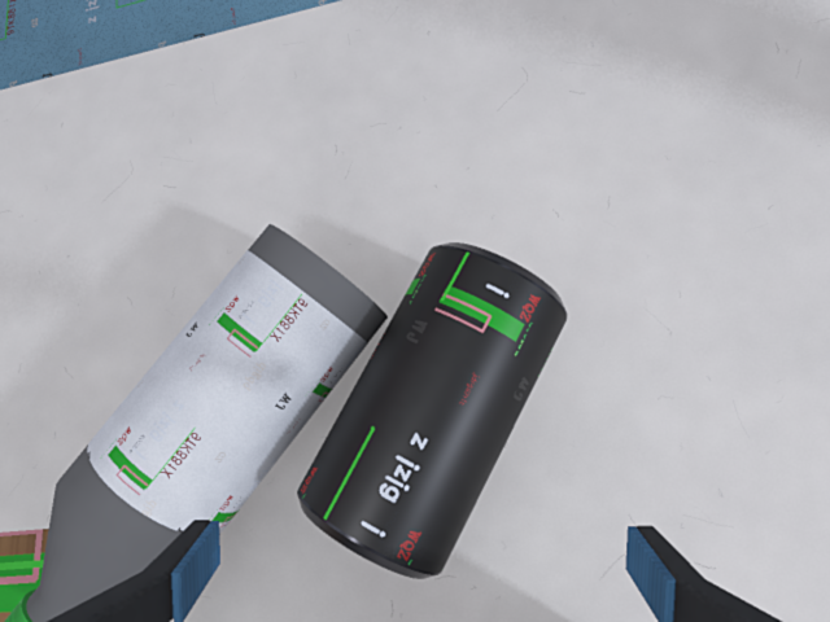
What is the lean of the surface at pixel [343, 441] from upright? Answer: 52 degrees.
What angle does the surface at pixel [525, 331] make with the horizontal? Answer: 43 degrees.
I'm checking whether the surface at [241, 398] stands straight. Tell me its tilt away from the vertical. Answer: 57 degrees.
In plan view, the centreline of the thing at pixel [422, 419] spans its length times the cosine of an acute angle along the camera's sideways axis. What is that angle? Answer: 61 degrees.
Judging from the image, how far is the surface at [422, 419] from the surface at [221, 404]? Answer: 0.079 m.
